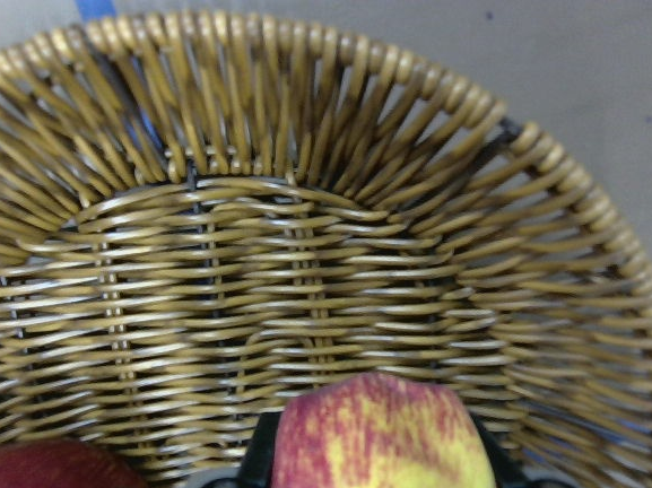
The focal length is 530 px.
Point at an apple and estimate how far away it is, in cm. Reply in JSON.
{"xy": [380, 456], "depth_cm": 11.1}
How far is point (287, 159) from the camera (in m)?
0.152
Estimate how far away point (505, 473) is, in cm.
11.5
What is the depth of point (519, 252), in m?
0.145
